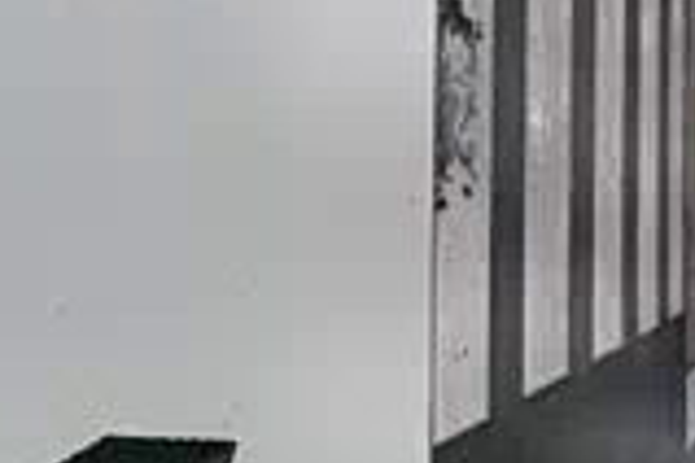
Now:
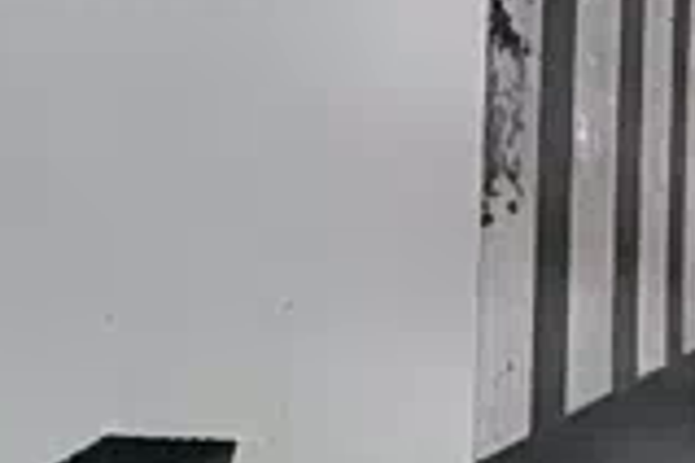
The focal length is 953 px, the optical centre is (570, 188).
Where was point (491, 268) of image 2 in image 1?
[445, 252]
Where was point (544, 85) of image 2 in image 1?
[496, 69]
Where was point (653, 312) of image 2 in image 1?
[609, 293]
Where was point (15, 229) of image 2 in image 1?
out of view
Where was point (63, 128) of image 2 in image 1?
[19, 120]
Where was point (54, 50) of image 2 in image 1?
[8, 44]
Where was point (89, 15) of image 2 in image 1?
[42, 9]
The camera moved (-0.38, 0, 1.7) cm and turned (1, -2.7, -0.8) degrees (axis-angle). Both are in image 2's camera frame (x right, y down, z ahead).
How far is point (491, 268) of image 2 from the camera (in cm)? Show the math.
Same point in image 1: (445, 252)
Lens distortion: small
Corrected for the turn = (445, 252) rotated by (-1, 2.7, 0.8) degrees = (489, 267)
Shift in x = 489 - 491 = -2 px, too small to triangulate
Estimated depth ≈ 256.1 cm
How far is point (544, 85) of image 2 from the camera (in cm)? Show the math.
Same point in image 1: (496, 69)
Lens distortion: small
Corrected for the turn = (496, 69) rotated by (-1, 2.7, 0.8) degrees = (543, 85)
Shift in x = 543 - 544 = -1 px, too small to triangulate
Estimated depth ≈ 294.5 cm
